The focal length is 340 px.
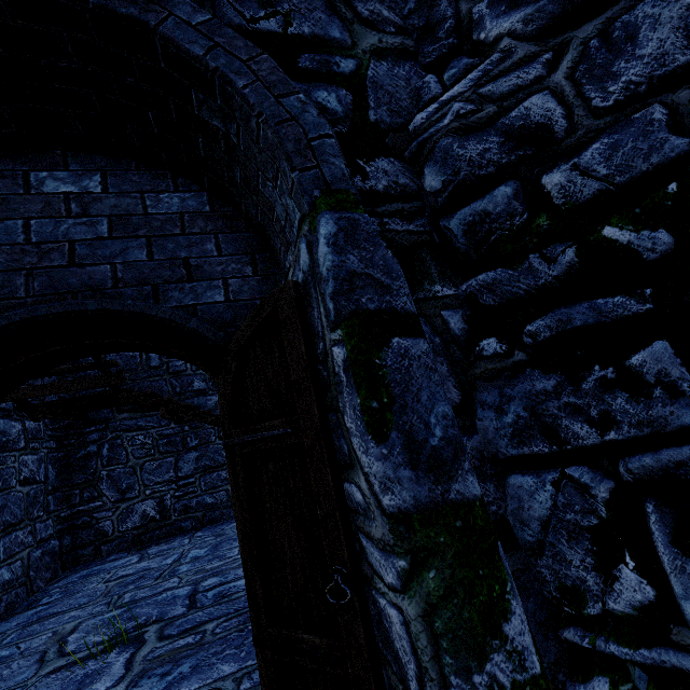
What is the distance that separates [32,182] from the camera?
239 cm

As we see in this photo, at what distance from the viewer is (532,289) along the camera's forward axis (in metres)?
1.69

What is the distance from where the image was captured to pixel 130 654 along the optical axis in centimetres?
348

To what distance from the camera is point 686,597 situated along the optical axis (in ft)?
4.29

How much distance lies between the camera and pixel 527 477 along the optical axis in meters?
1.62

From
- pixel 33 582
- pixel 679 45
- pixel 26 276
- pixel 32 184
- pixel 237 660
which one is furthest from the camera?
pixel 33 582

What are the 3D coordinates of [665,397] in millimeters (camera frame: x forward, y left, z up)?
(1408, -1309, -213)

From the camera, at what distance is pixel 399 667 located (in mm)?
1454

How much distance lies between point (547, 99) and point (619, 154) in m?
0.43

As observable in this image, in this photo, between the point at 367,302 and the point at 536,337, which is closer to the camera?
the point at 367,302

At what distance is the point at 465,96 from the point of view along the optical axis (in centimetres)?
181

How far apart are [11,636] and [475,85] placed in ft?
25.5

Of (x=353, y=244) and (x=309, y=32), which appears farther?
(x=309, y=32)

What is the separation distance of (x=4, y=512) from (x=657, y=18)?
916cm

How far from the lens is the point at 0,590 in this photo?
5336 mm

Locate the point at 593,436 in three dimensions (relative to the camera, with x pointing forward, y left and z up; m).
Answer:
(1.51, -1.09, -0.40)

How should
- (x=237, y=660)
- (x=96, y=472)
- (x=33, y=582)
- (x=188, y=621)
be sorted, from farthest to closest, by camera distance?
(x=96, y=472) → (x=33, y=582) → (x=188, y=621) → (x=237, y=660)

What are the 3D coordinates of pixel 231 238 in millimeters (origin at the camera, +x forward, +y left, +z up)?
(2680, 883, 825)

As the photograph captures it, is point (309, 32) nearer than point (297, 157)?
No

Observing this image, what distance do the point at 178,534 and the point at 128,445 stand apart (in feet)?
7.75

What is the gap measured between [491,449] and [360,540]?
79 centimetres

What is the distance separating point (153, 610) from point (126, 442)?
479cm

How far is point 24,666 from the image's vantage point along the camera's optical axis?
147 inches
